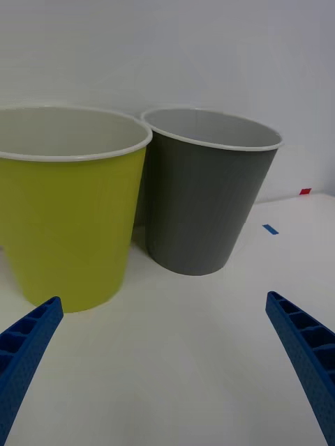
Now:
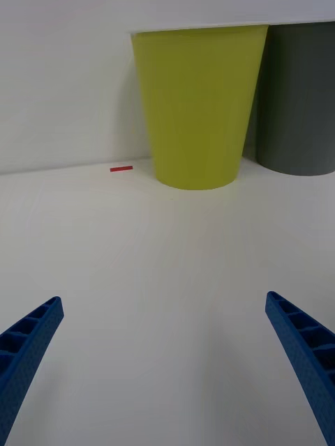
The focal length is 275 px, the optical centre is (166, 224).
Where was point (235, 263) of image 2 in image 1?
out of view
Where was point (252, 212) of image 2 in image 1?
[140, 352]
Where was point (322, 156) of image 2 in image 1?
[214, 258]
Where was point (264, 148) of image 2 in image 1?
[156, 243]
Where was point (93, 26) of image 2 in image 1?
out of view
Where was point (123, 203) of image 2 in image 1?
out of view
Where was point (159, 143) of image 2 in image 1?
[18, 265]
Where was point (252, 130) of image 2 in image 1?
[143, 213]
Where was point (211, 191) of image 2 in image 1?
[93, 313]
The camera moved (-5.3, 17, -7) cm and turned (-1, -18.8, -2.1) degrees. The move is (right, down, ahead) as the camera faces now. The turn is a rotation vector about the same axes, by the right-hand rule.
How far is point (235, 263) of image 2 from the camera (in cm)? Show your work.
Match in image 1: out of view, so can't triangulate
Depth by eye ≈ 31.4 cm
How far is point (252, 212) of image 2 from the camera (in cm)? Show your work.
Match in image 1: (140, 352)
Lens distortion: small
Corrected for the turn = (140, 352) rotated by (1, 18.8, 2.1) degrees = (227, 349)
Shift in y = 349 − 212 = 137 px
Pixels from centre = 349 − 224 = 125 px
Depth = (focal length × move down − pixels from centre × move ahead) ÷ shift = (275 × 17 − 125 × (-7)) ÷ 137 = (4675 − (-875)) ÷ 137 = 5550 ÷ 137 = 40.5 cm
